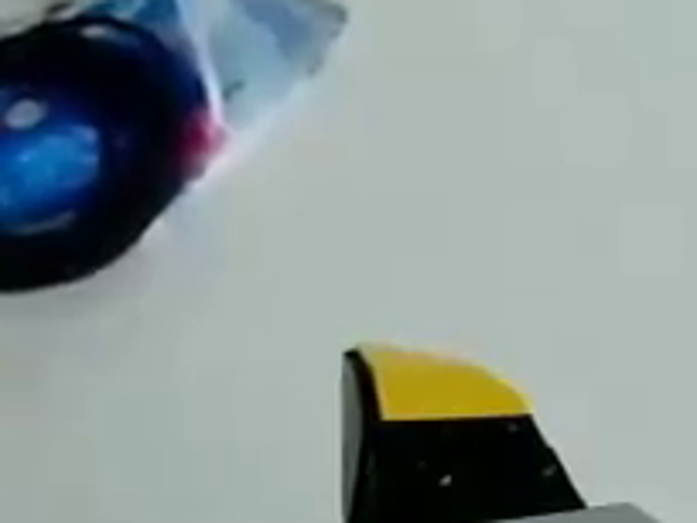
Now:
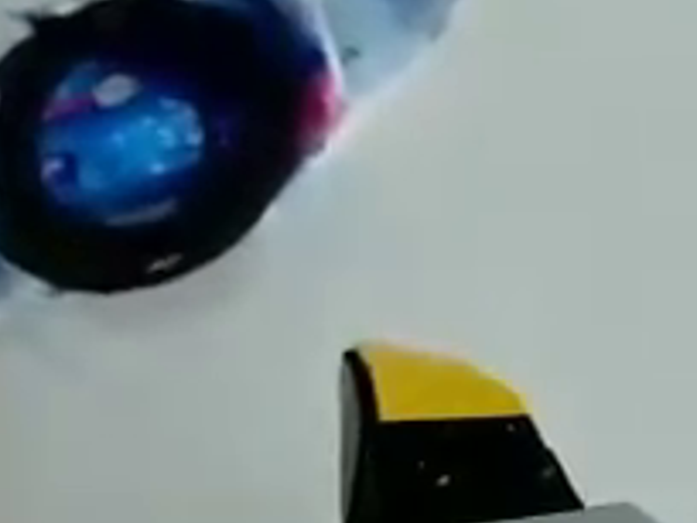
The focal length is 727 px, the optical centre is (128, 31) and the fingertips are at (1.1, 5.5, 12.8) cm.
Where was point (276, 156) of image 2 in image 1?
[162, 178]
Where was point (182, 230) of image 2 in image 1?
[78, 240]
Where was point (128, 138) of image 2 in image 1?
[34, 157]
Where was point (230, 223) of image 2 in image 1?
[119, 236]
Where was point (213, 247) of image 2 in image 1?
[103, 257]
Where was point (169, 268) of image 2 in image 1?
[65, 274]
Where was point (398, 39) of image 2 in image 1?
[279, 73]
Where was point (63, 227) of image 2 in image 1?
out of view
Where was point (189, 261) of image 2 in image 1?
[83, 268]
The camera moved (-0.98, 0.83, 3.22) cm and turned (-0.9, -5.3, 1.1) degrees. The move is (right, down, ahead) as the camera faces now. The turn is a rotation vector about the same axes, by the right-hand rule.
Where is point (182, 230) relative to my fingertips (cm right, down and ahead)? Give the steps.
In image 1: (78, 240)
Lens distortion: too large to triangulate
Depth ≈ 20.9 cm
Right of the camera ≈ 1.6 cm
Down from the camera ≈ 5.9 cm
Offset = (right, down, depth) - fingertips = (1.6, 5.9, 20.9) - (1.1, 5.5, 12.8) = (0.5, 0.4, 8.1) cm
Would the fingertips close on that exact spot? no
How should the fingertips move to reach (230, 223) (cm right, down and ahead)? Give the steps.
In image 1: (119, 236)
Lens distortion: too large to triangulate
Depth ≈ 20.3 cm
Right of the camera = (x - centre x) * depth / focal length = (230 - 128) * 20.3 / 727 = 2.8 cm
Down from the camera = (y - centre y) * depth / focal length = (223 - 31) * 20.3 / 727 = 5.4 cm
Offset = (right, down, depth) - fingertips = (2.8, 5.4, 20.3) - (1.1, 5.5, 12.8) = (1.7, -0.1, 7.5) cm
Would the fingertips close on that exact spot? no
